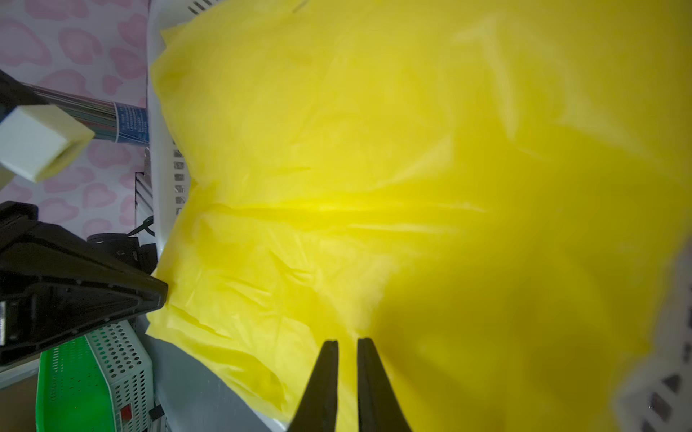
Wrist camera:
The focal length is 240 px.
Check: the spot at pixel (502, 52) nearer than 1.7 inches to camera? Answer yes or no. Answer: No
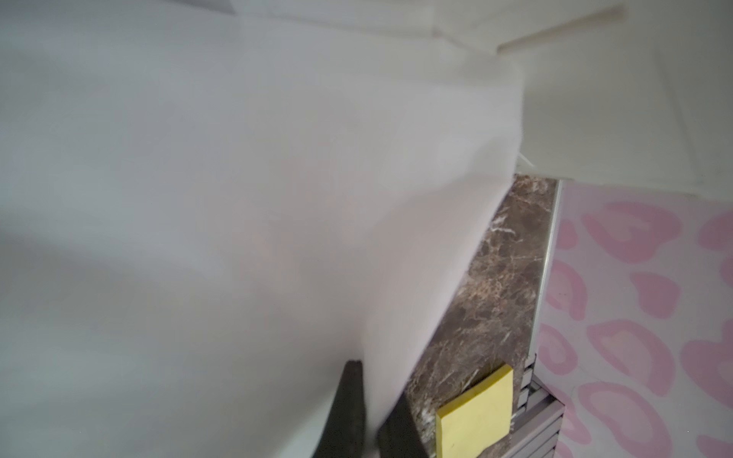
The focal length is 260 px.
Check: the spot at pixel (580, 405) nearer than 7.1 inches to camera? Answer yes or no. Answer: No
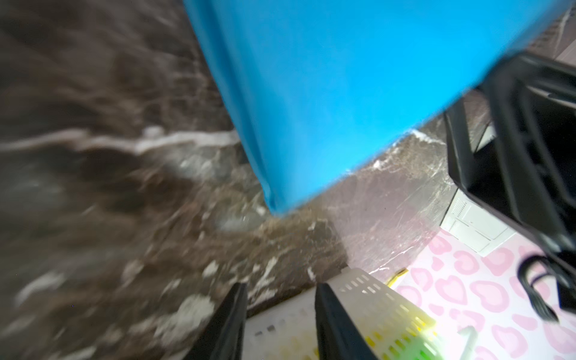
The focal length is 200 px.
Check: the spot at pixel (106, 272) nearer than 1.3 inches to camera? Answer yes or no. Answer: No
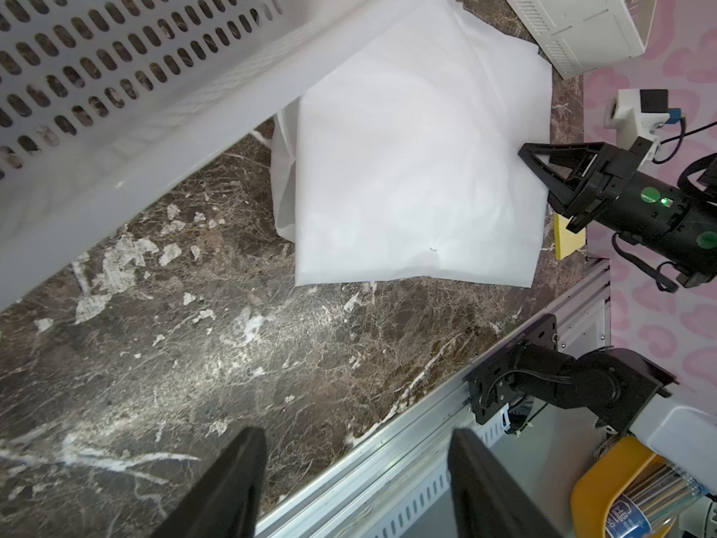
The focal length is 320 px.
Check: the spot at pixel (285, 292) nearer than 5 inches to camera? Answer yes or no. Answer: No
